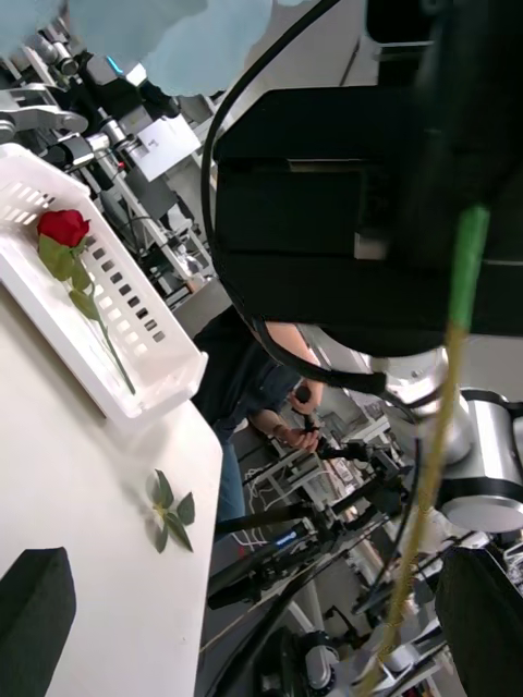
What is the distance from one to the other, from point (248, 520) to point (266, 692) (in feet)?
3.363

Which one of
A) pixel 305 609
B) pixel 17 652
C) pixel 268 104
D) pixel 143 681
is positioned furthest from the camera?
pixel 305 609

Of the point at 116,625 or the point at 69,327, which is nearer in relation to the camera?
the point at 116,625

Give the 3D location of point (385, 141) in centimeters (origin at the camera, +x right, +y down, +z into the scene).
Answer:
(3.4, -5.7, 11.5)

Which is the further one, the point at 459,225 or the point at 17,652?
the point at 459,225

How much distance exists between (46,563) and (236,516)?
1.468 metres

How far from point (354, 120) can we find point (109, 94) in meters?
2.124

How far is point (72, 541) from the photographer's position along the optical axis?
1.187ft

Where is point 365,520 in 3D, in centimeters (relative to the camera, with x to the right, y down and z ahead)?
(28.3, 45.7, 113.2)

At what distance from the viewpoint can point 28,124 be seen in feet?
5.652

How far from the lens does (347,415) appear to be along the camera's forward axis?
5.696 meters

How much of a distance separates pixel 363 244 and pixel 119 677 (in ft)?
1.208

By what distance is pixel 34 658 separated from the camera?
85mm

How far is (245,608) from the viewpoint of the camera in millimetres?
1203

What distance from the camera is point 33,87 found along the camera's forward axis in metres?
1.762

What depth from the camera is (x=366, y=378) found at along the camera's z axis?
202 mm

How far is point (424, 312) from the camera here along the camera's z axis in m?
0.114

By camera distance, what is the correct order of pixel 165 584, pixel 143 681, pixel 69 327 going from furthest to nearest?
pixel 69 327, pixel 165 584, pixel 143 681

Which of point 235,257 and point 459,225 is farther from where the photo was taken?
point 235,257

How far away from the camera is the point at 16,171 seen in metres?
0.521

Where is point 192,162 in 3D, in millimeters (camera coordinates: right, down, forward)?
(-863, -2411, 5503)

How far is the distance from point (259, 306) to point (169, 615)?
41.7 cm

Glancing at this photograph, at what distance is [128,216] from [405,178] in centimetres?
352.8
